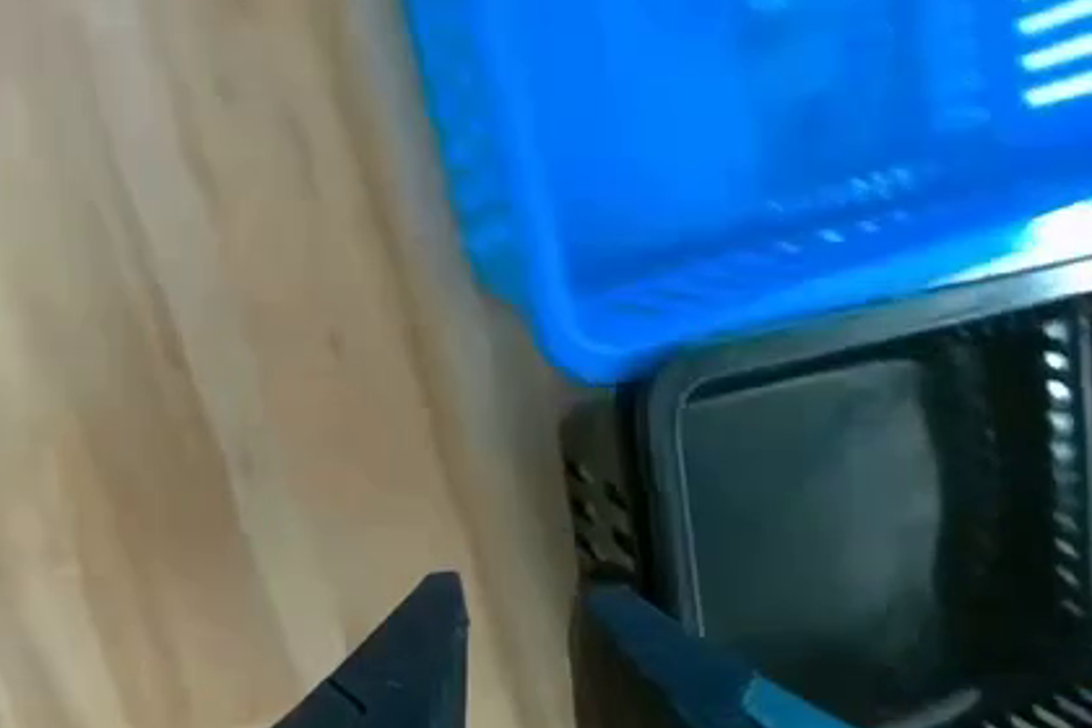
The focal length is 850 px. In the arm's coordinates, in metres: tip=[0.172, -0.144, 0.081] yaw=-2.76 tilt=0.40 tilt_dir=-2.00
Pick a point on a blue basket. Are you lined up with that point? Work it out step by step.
Blue basket: at (744, 159)
Going straight down, the gripper lands at: (368, 504)
Error right in the image ≈ 0.096 m
Error up in the image ≈ 0.086 m
Image right, in the arm's axes = (cos(yaw), sin(yaw)) = (cos(-2.76), sin(-2.76)) = (-0.928, -0.372)
Image up, in the arm's axes = (-sin(yaw), cos(yaw)) = (0.372, -0.928)
Move = error right × image right + error up × image up = 0.096 × (-0.928, -0.372) + 0.086 × (0.372, -0.928) = (-0.057, -0.116) m
Goal = tip + move = (0.172, -0.144) + (-0.057, -0.116) = (0.115, -0.260) m
Length of the move = √((-0.057)² + (-0.116)²) = 0.129 m
Lined up (within 0.02 m)? 0.129 ≥ 0.02, so no
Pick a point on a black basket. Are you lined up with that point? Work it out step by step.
Black basket: at (924, 490)
Going straight down, the gripper lands at: (368, 504)
Error right in the image ≈ 0.165 m
Error up in the image ≈ -0.002 m
Image right, in the arm's axes = (cos(yaw), sin(yaw)) = (cos(-2.76), sin(-2.76)) = (-0.928, -0.372)
Image up, in the arm's axes = (-sin(yaw), cos(yaw)) = (0.372, -0.928)
Move = error right × image right + error up × image up = 0.165 × (-0.928, -0.372) + (-0.002) × (0.372, -0.928) = (-0.154, -0.060) m
Goal = tip + move = (0.172, -0.144) + (-0.154, -0.060) = (0.018, -0.204) m
Length of the move = √((-0.154)² + (-0.060)²) = 0.165 m
Lined up (within 0.02 m)? 0.165 ≥ 0.02, so no
